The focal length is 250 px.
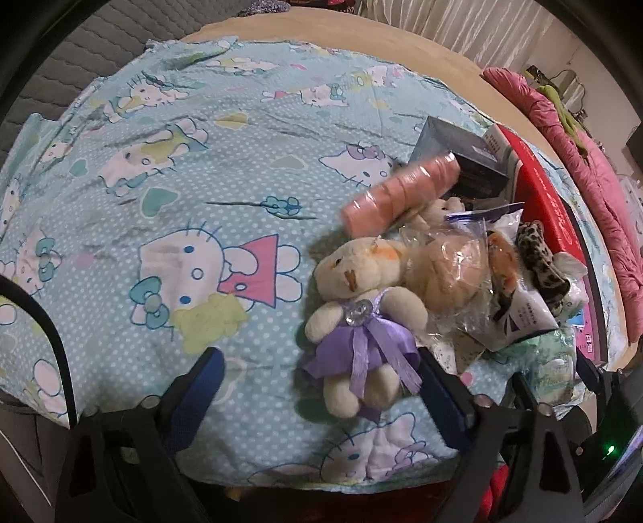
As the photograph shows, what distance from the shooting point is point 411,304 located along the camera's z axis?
113 millimetres

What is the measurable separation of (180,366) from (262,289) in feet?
0.23

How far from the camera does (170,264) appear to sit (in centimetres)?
14.0

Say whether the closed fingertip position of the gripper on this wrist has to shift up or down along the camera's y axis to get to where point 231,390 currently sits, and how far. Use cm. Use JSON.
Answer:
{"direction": "down", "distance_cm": 2.7}

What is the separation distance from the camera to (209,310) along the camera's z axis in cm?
13.5

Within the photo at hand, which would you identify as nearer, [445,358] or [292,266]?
[445,358]

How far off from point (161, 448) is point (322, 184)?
196 millimetres

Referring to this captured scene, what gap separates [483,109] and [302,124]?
53.2 cm

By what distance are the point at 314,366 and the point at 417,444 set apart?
0.330 ft

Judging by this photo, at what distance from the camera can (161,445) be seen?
0.149 ft

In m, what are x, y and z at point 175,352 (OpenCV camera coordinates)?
(-0.084, 0.042, 0.124)

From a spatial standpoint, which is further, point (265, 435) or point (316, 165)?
point (316, 165)

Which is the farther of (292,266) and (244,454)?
(292,266)

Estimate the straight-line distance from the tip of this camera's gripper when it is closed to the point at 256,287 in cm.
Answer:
5.2

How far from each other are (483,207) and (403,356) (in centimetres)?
14.9

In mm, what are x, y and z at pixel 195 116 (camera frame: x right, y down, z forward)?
(-136, -181, 201)

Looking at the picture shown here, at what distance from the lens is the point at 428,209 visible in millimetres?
173

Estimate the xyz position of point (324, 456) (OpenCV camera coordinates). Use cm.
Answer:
(0.3, 10.7, 12.4)

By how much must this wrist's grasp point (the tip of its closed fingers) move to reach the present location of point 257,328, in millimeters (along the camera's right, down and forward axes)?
(-35, -8, 7)

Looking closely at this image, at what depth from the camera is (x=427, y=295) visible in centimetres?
11.8

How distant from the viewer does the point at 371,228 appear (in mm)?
148

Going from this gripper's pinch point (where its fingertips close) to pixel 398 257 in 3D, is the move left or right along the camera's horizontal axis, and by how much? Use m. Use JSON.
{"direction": "right", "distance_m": 0.044}

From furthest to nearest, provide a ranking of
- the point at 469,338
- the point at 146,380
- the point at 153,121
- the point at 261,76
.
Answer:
the point at 261,76 → the point at 153,121 → the point at 469,338 → the point at 146,380

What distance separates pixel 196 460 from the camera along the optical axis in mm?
106

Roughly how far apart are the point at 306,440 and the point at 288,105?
0.32m

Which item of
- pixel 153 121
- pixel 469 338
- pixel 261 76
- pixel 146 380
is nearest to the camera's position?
pixel 146 380

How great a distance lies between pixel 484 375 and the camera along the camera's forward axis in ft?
0.49
